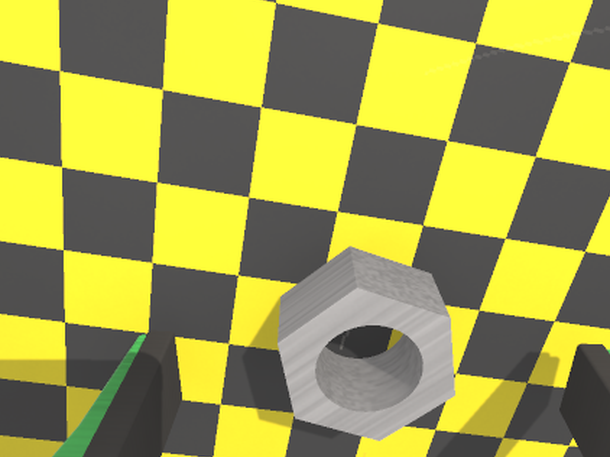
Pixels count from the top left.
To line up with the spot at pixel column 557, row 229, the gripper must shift right.
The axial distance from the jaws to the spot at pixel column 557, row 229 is 10 mm.
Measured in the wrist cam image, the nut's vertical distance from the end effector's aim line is 2 mm down.
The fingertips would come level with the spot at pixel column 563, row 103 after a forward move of 10 mm.
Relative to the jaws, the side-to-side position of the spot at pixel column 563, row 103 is 33 mm right.
